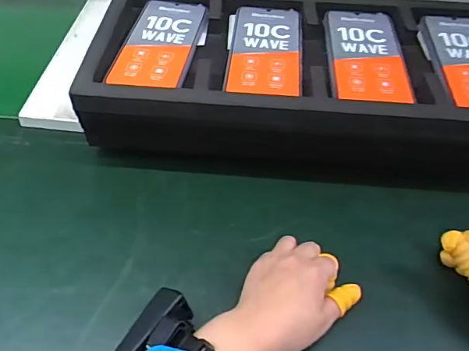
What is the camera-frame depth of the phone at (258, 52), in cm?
50.0
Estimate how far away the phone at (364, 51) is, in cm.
49.1
